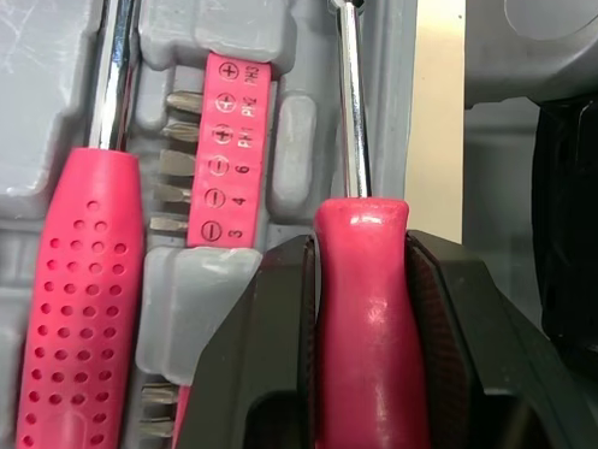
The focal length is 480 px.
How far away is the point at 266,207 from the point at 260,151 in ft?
0.048

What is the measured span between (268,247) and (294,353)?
5.8 centimetres

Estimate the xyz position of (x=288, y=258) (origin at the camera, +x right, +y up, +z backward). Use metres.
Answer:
(-0.002, -0.006, -0.083)

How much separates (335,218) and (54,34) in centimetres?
8.2

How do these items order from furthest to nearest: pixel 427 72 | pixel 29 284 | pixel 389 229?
pixel 427 72 → pixel 29 284 → pixel 389 229

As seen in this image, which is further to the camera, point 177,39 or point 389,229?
point 177,39

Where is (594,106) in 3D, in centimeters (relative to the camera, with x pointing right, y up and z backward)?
(14.5, 5.8, -22.2)

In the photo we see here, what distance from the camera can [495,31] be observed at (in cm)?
25.4

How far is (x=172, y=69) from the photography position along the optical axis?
118 mm

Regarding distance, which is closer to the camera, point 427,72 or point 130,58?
point 130,58

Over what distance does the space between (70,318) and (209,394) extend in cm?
5.8

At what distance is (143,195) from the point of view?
4.70 inches

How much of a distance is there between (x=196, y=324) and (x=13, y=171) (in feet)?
0.179

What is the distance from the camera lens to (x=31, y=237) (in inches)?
4.46

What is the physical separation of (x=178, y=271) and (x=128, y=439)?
41 mm

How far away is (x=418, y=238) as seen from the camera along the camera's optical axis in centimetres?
8.8

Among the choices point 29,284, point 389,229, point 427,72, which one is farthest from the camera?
point 427,72

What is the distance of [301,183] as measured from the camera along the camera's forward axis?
0.120 metres

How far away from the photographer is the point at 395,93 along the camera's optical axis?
119 millimetres

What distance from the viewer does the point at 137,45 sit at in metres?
0.118

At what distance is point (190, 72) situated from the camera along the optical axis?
4.71 inches

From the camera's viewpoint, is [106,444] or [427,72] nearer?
[106,444]

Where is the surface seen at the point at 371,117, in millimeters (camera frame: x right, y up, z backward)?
(18, 27, -120)
